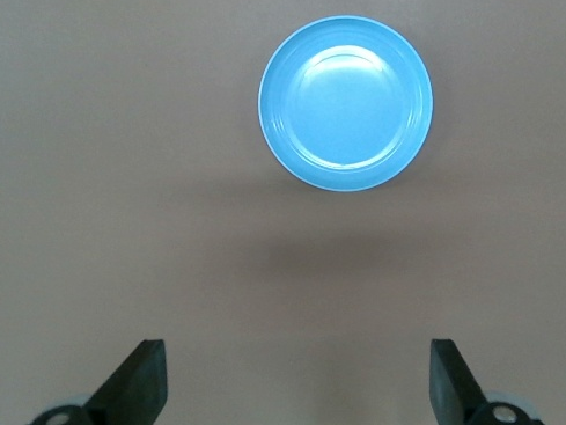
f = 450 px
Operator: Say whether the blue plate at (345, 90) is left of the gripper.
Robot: No.
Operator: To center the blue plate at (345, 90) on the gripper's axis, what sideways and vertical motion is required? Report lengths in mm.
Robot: Right by 30 mm, then up by 134 mm.
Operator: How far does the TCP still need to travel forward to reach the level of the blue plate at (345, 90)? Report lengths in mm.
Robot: 373 mm.
